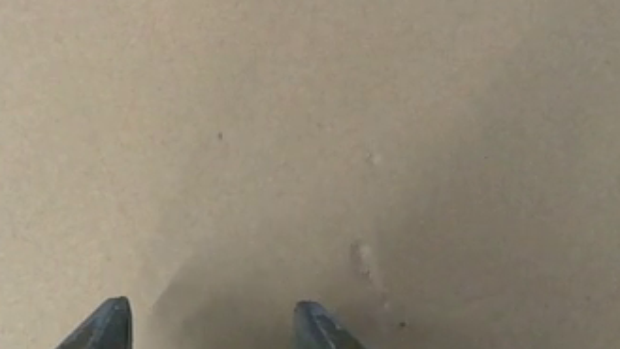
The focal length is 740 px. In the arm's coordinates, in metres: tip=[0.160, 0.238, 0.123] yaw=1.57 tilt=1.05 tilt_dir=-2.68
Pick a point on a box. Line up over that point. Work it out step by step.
Box: at (232, 36)
Where the gripper would land: (226, 308)
Offset right in the picture ≈ -0.005 m
Offset up in the picture ≈ 0.060 m
Picture right, in the arm's axes = (cos(yaw), sin(yaw)) = (cos(1.57), sin(1.57)) = (0.001, 1.000)
Picture up, in the arm's axes = (-sin(yaw), cos(yaw)) = (-1.000, 0.001)
Move = offset right × picture right + offset up × picture up = -0.005 × (0.001, 1.000) + 0.060 × (-1.000, 0.001) = (-0.060, -0.005) m
Target = tip + move = (0.160, 0.238) + (-0.060, -0.005) = (0.100, 0.233) m
Distance to move = √((-0.060)² + (-0.005)²) = 0.060 m
Lined up to begin with (within 0.02 m)? 0.060 ≥ 0.02, so no
